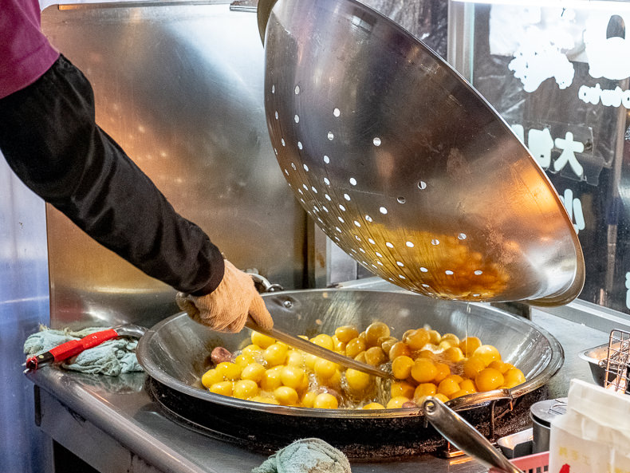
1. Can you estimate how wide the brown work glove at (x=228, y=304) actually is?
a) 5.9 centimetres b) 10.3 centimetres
b
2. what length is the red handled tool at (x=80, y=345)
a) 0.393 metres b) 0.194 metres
b
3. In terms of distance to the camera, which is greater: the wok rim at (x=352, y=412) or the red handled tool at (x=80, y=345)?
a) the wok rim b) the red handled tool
b
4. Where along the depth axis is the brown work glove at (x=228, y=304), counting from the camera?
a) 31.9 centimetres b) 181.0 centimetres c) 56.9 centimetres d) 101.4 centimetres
b
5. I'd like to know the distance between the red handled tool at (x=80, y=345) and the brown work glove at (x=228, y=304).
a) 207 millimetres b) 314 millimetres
b
